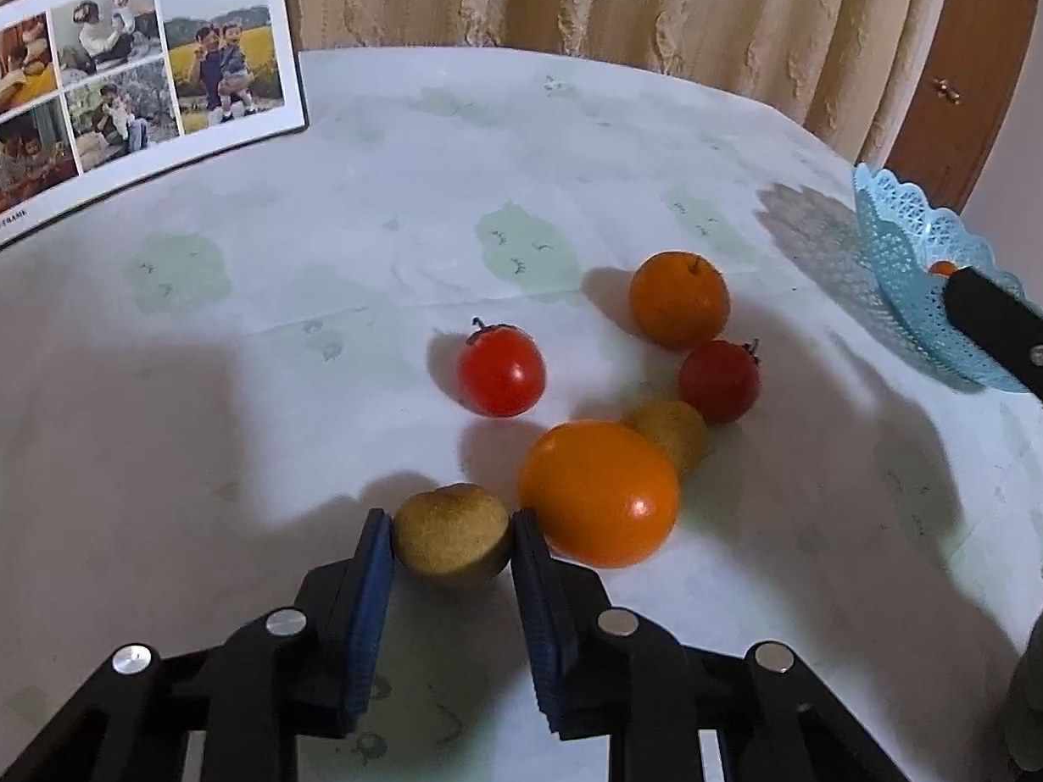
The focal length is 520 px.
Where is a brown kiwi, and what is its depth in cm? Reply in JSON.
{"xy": [454, 533], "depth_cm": 11.0}
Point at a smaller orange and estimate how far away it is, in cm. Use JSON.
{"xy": [680, 300], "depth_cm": 17.4}
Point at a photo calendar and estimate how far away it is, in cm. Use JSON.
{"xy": [72, 112], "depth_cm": 20.2}
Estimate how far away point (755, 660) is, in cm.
6.1
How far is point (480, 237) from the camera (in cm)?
22.7
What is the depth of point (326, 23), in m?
0.508
